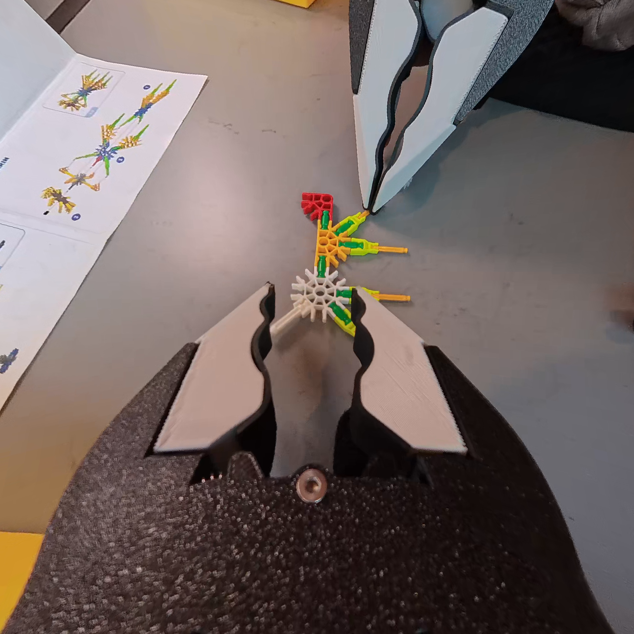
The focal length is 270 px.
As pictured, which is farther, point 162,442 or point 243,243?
point 243,243

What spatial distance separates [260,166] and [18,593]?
11.33 inches

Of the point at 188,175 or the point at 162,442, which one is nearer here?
the point at 162,442

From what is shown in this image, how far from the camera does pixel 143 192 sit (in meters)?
0.213

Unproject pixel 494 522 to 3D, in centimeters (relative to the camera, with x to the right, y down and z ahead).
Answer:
(3.4, 3.9, 5.0)

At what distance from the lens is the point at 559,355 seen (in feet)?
0.528

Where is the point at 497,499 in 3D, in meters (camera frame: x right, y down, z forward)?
(0.037, 0.037, 0.054)

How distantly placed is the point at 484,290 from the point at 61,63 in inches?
17.15

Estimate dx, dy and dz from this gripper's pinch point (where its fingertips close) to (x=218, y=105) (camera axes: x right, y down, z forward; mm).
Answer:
(-90, -178, 90)

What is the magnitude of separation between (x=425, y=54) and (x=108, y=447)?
25.0 cm

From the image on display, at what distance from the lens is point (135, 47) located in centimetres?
27.3

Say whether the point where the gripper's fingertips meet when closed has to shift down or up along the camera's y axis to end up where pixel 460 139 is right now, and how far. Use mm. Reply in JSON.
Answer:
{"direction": "up", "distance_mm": 131}

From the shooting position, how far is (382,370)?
84 millimetres

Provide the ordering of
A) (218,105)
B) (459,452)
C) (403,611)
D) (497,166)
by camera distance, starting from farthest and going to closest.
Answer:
(218,105) > (497,166) > (459,452) > (403,611)

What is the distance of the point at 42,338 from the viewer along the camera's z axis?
17.6 cm

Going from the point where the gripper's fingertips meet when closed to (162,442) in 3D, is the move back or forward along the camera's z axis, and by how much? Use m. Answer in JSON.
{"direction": "back", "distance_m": 0.089}

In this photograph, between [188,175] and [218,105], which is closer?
[188,175]

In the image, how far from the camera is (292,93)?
244 millimetres

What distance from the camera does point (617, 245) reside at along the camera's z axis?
18.2cm

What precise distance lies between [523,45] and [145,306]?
249mm

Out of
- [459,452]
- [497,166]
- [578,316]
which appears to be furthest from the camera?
[497,166]

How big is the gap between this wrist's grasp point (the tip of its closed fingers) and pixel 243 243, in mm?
79

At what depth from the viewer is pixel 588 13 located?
18.7cm

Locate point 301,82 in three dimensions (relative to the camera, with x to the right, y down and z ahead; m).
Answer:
(-0.015, -0.219, 0.248)

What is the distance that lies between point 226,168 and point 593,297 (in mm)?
279

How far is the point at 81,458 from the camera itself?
0.152m

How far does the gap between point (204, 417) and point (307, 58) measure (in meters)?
0.337
